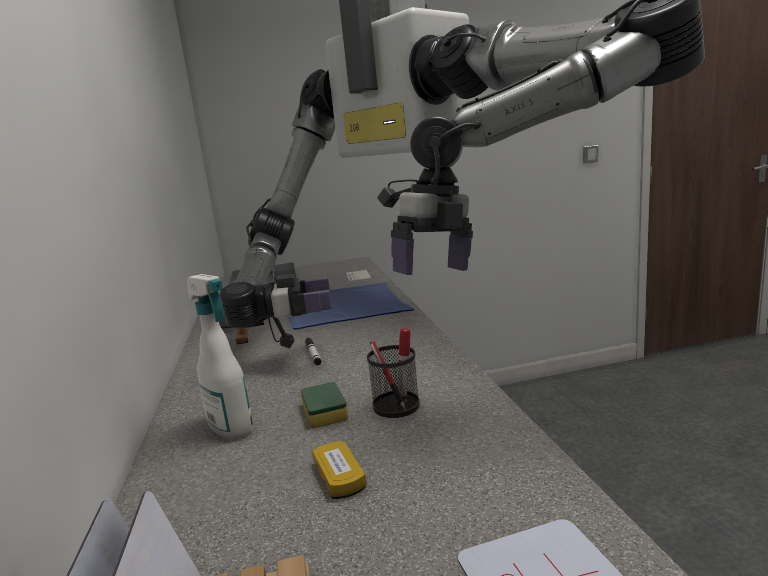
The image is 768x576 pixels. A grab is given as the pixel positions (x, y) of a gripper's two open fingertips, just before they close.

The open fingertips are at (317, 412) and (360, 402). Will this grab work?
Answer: No

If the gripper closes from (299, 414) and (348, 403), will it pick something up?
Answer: Yes

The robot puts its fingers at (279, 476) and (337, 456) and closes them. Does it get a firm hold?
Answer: No

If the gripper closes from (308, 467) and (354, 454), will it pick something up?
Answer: Yes

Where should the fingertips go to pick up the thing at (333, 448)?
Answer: [[313, 481], [362, 465]]

